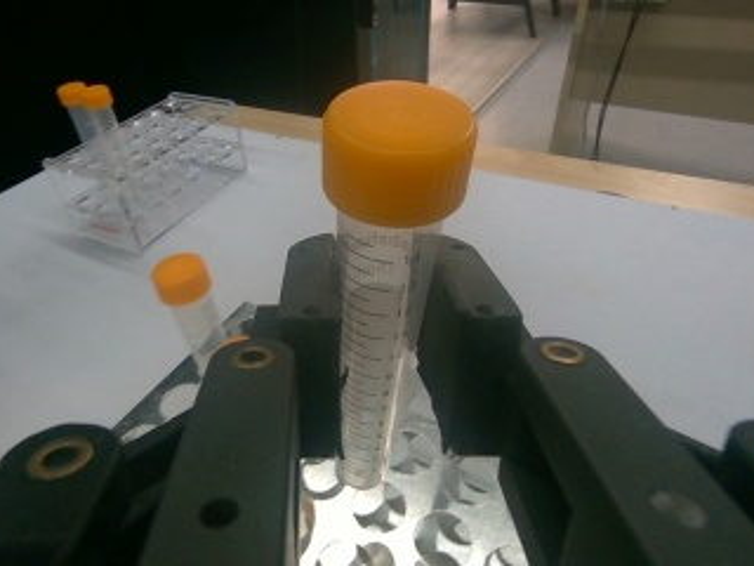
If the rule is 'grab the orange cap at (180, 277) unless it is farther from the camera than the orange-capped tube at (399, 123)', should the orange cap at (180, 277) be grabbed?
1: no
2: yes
1
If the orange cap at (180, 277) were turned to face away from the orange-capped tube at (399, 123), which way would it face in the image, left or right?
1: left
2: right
1
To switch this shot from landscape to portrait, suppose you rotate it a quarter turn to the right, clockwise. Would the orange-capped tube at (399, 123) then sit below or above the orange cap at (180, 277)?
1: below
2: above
1
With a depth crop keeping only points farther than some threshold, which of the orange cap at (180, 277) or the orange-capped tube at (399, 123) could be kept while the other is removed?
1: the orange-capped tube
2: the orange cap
2
